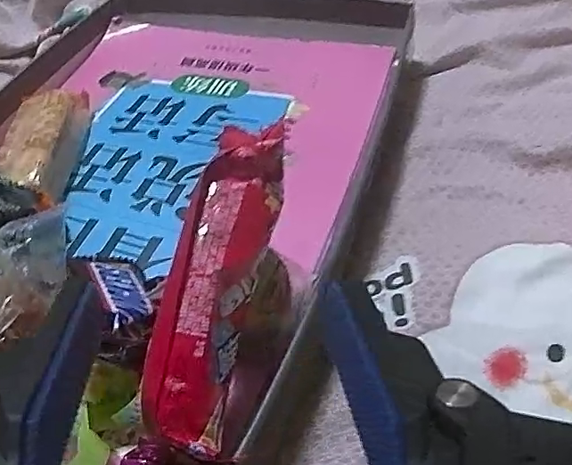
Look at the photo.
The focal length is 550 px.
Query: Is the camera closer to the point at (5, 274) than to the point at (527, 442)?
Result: No.
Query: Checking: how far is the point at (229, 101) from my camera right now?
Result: 30.3 centimetres.
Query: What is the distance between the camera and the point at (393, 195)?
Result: 24.5 centimetres.
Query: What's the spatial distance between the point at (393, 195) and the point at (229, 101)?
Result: 11.5 centimetres.
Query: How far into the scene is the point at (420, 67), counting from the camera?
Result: 30.9 centimetres.
